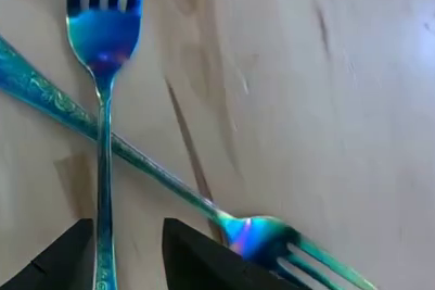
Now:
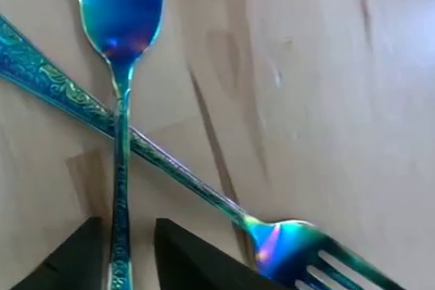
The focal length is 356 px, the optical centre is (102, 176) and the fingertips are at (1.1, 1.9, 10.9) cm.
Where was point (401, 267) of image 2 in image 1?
[361, 258]
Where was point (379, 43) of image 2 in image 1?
[336, 56]
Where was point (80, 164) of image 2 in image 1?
[68, 166]
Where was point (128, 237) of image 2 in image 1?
[111, 231]
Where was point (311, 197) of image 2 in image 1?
[279, 194]
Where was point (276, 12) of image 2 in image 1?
[243, 29]
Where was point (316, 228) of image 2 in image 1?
[283, 223]
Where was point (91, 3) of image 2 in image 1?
[77, 23]
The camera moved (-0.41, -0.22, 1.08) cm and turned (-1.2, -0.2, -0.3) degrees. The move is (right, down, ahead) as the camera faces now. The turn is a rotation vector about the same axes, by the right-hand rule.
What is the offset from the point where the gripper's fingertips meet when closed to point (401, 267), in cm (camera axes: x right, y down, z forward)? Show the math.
Match in image 1: (361, 258)
Lens distortion: small
Corrected for the turn = (361, 258) rotated by (1.2, 0.2, 0.3) degrees = (361, 252)
Disparity in x = 361 − 401 = -40 px
Pixels from centre = 361 − 102 = 259 px
Depth = (focal length × move right − pixels from centre × move ahead) ÷ disparity = (356 × (-0.41) − 259 × 1.08) ÷ (-40) = (-145.96 − 279.72) ÷ (-40) = -425.68 ÷ (-40) = 10.6 cm
Right of the camera ≈ 9.1 cm
Down from the camera ≈ 2.8 cm
Offset = (right, down, depth) − fingertips = (9.1, 2.8, 10.6) − (1.1, 1.9, 10.9) = (8.0, 0.9, -0.3) cm
Would closing now pinch that exact spot? no
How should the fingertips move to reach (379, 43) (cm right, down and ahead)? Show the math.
Match in image 1: (336, 56)
Lens distortion: small
Corrected for the turn = (336, 56) rotated by (1.2, 0.2, 0.3) degrees = (340, 49)
Disparity in x = 340 − 379 = -39 px
Pixels from centre = 340 − 102 = 238 px
Depth = (focal length × move right − pixels from centre × move ahead) ÷ disparity = (356 × (-0.41) − 238 × 1.08) ÷ (-39) = (-145.96 − 257.04) ÷ (-39) = -403 ÷ (-39) = 10.3 cm
Right of the camera = (x − centre x) × depth ÷ focal length = (379 − 102) × 10.3 ÷ 356 = 8.0 cm
Down from the camera = (y − centre y) × depth ÷ focal length = (43 − 176) × 10.3 ÷ 356 = -3.8 cm
Offset = (right, down, depth) − fingertips = (8.0, -3.8, 10.3) − (1.1, 1.9, 10.9) = (6.9, -5.7, -0.6) cm
Would closing now pinch that exact spot? no
